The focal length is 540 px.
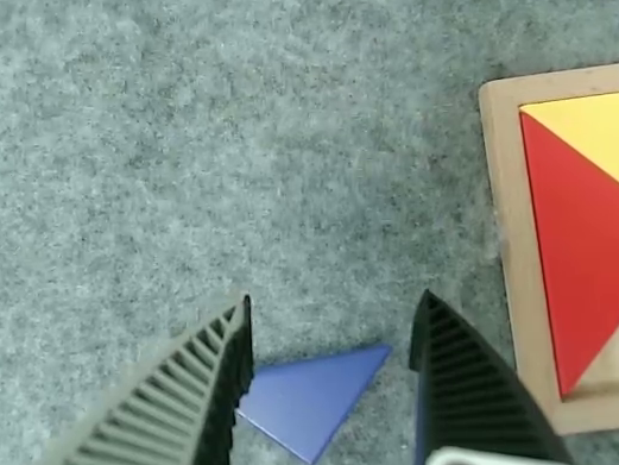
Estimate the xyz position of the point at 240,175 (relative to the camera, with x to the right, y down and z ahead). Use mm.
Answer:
(-25, -21, 196)

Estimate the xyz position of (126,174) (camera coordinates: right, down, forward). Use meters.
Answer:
(-0.067, -0.021, 0.198)

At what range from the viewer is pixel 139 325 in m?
0.20

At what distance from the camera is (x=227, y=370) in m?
0.10

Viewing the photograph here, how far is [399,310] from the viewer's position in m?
0.19

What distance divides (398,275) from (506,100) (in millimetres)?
72

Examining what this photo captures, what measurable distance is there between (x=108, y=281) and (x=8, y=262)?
0.123 feet

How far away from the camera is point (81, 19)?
0.662ft

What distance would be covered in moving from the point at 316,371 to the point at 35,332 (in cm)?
10.4

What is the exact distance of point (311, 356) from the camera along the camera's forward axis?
0.630 ft

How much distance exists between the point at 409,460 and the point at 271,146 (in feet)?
0.40

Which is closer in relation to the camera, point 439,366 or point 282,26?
point 439,366

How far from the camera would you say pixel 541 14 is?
196 mm

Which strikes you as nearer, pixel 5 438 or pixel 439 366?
pixel 439 366

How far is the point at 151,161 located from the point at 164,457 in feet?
0.45

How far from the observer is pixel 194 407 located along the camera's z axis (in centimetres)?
9.1

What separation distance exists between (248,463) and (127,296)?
7.4 centimetres

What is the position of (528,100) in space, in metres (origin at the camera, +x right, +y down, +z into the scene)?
(0.076, -0.046, 0.187)

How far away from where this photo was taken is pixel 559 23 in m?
0.20

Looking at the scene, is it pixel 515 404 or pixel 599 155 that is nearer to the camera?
pixel 515 404

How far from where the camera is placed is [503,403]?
0.296 feet
